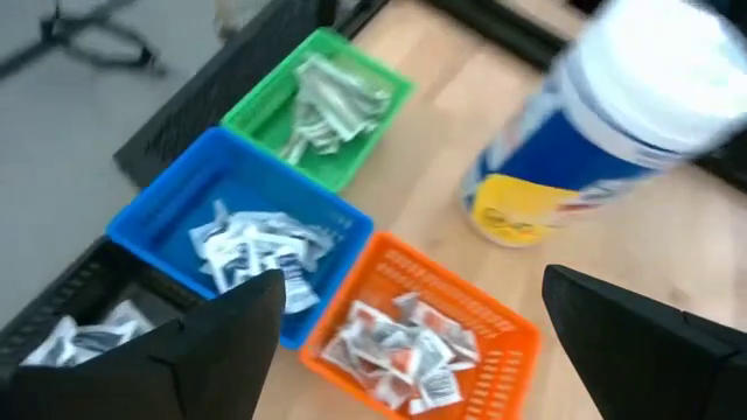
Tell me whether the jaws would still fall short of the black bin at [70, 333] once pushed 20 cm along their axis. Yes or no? no
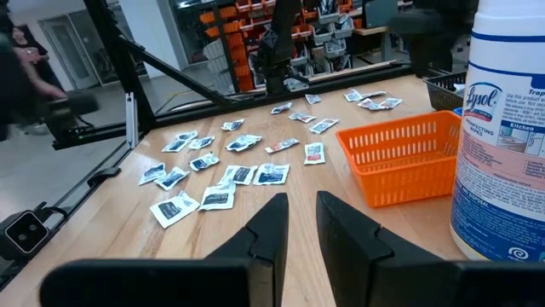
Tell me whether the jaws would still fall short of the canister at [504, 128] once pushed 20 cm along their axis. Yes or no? no
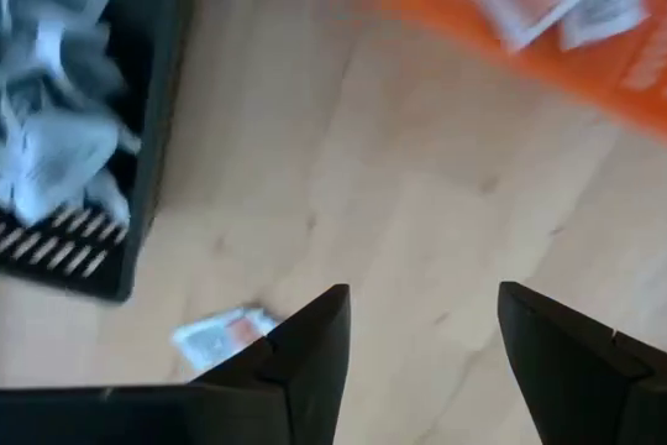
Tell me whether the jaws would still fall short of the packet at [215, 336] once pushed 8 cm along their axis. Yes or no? yes
